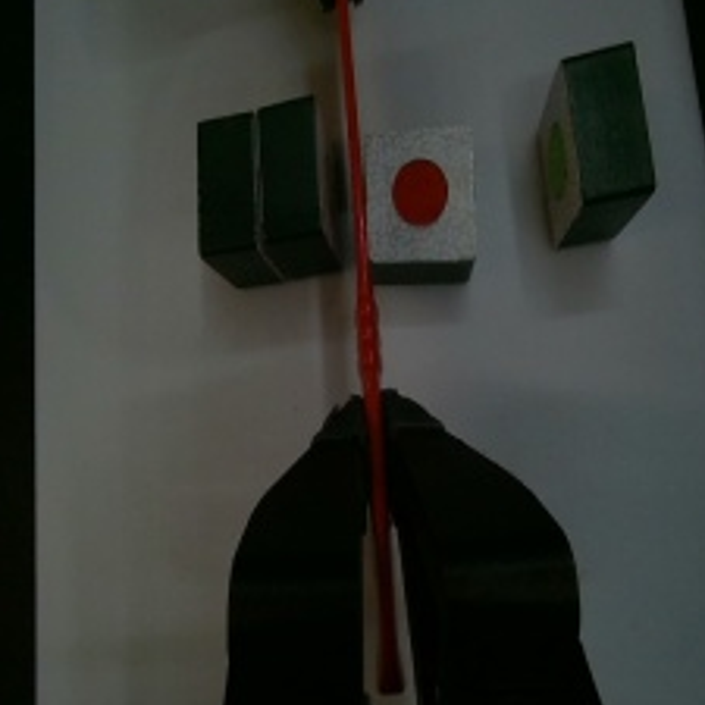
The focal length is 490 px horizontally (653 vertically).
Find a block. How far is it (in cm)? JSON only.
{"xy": [593, 148], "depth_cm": 14.4}
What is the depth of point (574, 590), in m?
0.07
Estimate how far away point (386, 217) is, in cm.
16.1
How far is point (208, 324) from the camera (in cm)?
19.5
